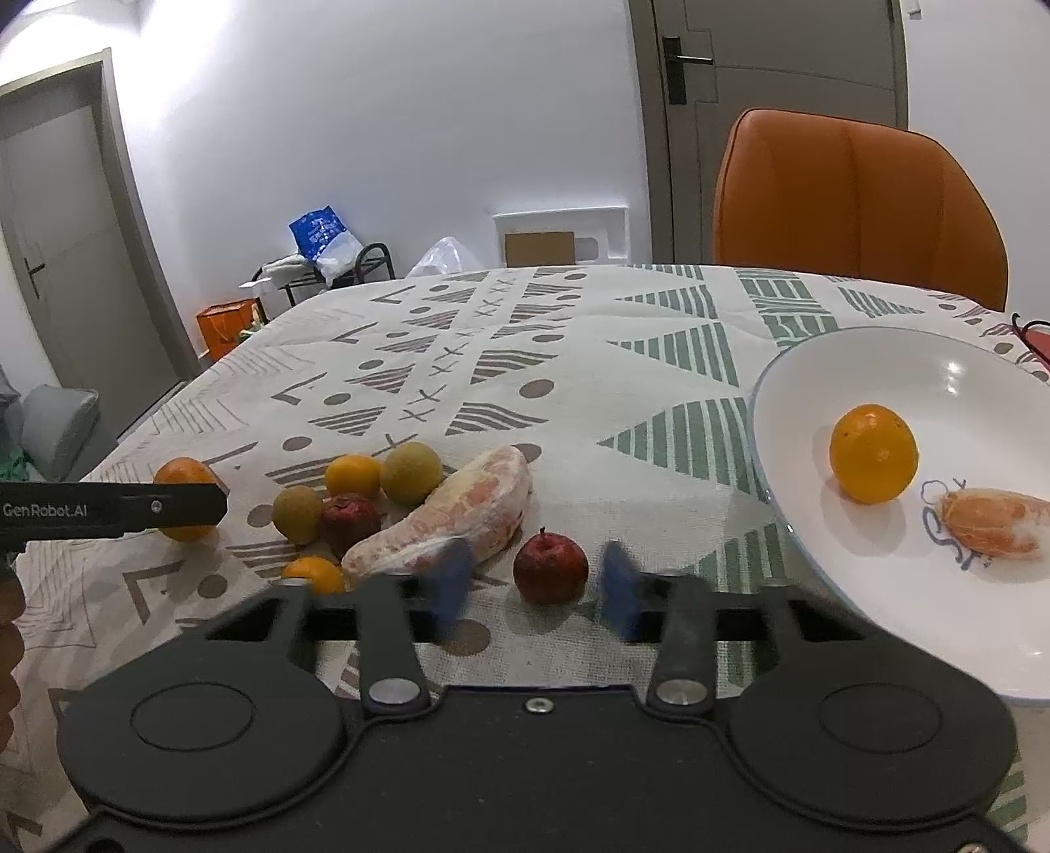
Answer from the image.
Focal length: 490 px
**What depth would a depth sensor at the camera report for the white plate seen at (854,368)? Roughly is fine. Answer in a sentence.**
In camera coordinates, the white plate seen at (854,368) has a depth of 20cm.

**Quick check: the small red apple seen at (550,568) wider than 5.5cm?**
no

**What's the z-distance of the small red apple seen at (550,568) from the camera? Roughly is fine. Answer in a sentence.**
Along the camera's viewing axis, the small red apple seen at (550,568) is 15cm out.

